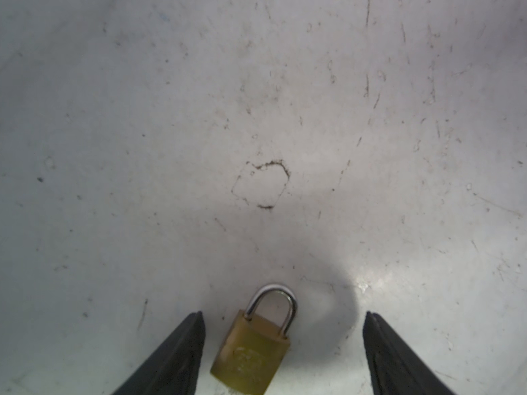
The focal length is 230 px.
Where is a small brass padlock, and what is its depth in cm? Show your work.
Pixel: (250, 355)
Endpoints: (233, 324), (286, 351)
Apparent size = √((286 - 233)² + (351 - 324)²) = 59 px
True size ≈ 2.4 cm
Depth = focal length × true size / apparent size = 230 × 2.4 / 59 = 9.4 cm
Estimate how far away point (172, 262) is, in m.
0.096
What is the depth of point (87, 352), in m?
0.095
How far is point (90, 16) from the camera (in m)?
0.087
